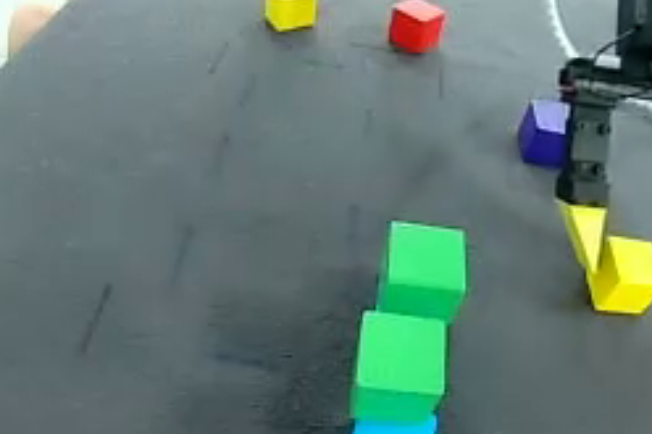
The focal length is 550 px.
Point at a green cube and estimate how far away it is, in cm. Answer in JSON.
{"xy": [403, 348], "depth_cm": 19.4}
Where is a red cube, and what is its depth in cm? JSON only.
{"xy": [414, 32], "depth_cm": 38.5}
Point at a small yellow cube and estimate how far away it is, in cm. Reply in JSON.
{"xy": [629, 282], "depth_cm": 27.1}
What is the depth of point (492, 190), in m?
0.328
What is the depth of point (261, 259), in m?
0.274
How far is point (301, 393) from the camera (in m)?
0.239
